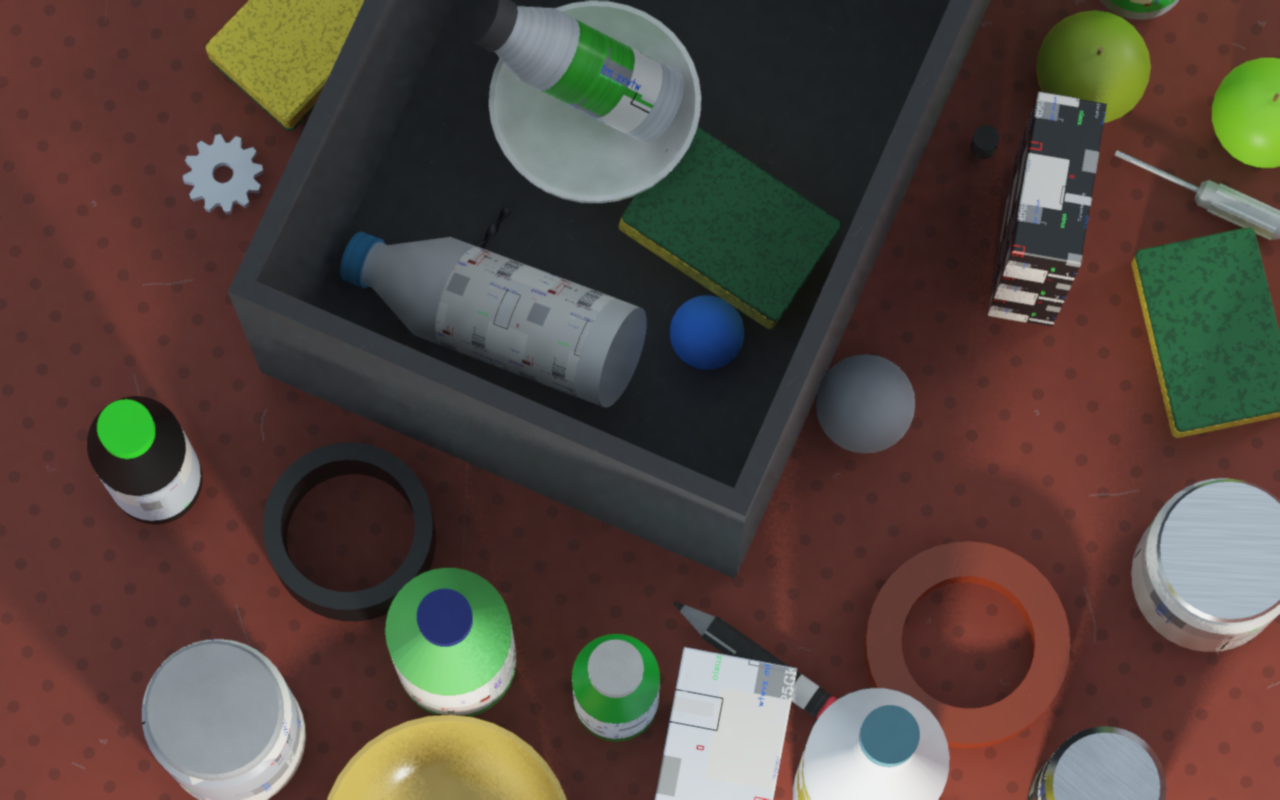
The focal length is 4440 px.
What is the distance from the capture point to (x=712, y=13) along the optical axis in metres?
2.612

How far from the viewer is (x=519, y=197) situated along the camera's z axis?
2.591m

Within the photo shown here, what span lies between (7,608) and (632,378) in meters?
0.383

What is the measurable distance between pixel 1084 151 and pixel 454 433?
384 millimetres

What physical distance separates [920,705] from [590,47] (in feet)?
1.386

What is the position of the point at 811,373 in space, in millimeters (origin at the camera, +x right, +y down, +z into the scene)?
(92, -14, 2386)

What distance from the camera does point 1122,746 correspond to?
2.411 meters

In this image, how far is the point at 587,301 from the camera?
2.497 m

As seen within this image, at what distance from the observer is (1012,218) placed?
2.482 meters

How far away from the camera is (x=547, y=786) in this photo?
8.209 ft

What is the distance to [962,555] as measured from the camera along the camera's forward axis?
2.530 m

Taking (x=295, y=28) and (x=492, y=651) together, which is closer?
(x=492, y=651)

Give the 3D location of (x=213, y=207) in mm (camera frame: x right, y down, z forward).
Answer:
(-249, -112, 2588)

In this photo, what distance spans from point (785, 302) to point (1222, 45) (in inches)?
12.38

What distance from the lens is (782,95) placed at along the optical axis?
102.47 inches

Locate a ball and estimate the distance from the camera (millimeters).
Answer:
(865, 403), 2514 millimeters

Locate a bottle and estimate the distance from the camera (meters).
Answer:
(451, 642), 2.370 meters
